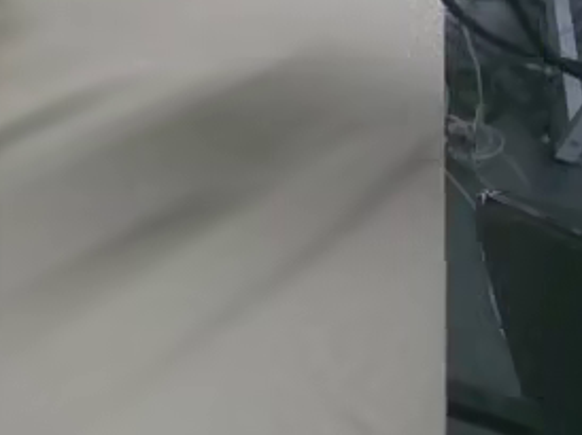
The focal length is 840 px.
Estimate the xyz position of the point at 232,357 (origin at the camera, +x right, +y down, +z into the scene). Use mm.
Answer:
(-23, 54, 331)

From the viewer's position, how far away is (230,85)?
0.44 metres

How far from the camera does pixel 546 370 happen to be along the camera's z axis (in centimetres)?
9.2

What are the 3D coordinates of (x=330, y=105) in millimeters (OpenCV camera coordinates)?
(20, -60, 453)

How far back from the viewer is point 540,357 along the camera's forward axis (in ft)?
0.31

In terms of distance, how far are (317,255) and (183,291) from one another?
65 mm

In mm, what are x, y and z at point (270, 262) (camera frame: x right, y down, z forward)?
(-10, 19, 369)

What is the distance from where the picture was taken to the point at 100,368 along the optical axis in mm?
311

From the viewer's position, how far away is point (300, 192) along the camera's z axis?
1.319ft

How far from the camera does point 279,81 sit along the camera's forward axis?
45.6 centimetres

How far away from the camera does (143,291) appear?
34.0cm

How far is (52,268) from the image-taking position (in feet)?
1.10

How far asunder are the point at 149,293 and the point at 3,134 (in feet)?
0.37

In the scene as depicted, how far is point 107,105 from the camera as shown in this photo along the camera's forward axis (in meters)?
0.41

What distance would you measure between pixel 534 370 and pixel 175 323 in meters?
0.25
